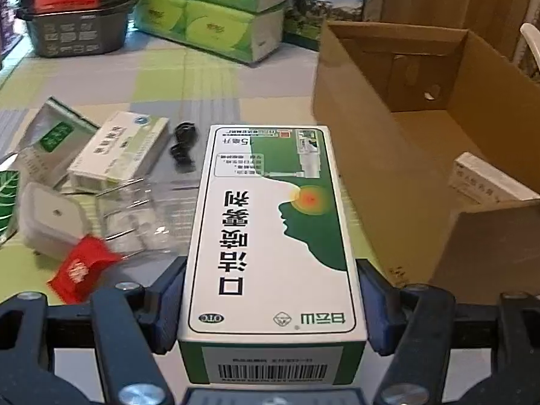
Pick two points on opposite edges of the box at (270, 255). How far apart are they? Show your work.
Physical size ≈ 5.4 cm
Opposite edges: (188, 254), (352, 256)
Apparent size = √((352 - 188)² + (256 - 254)²) = 164 px
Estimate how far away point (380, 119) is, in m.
0.371
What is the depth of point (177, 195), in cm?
45.4
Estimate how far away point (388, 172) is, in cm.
36.2
